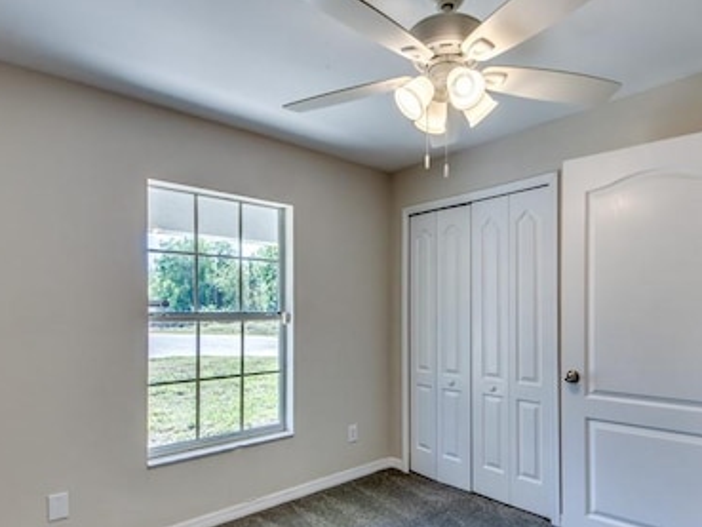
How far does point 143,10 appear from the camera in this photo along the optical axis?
6.63ft

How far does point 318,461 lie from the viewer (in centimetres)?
346

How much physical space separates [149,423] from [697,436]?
8.94 ft

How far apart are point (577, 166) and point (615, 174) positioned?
8.0 inches

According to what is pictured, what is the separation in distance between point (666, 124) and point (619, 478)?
176 centimetres

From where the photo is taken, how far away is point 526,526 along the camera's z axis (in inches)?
107

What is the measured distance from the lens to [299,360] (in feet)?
11.2

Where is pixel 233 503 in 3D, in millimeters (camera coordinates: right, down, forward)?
(-697, 1461, 3039)

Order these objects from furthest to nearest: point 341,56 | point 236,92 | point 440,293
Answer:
point 440,293
point 236,92
point 341,56

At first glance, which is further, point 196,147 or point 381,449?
point 381,449

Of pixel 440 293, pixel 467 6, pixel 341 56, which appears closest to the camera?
pixel 467 6

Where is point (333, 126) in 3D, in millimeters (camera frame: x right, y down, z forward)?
(-81, -813, 3105)

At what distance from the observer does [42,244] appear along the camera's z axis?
8.28 ft

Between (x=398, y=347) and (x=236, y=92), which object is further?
(x=398, y=347)

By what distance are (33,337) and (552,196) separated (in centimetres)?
280

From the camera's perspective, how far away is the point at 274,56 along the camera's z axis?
2.30 m

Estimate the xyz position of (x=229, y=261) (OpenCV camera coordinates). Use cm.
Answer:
(-74, 0, 325)

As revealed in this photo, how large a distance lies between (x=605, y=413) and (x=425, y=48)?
6.05ft

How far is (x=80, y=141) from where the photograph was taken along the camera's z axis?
8.76 feet

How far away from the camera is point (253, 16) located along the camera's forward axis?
79.2 inches

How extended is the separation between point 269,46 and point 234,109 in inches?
30.3

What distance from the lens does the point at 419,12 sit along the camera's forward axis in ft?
6.26

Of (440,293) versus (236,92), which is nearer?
(236,92)
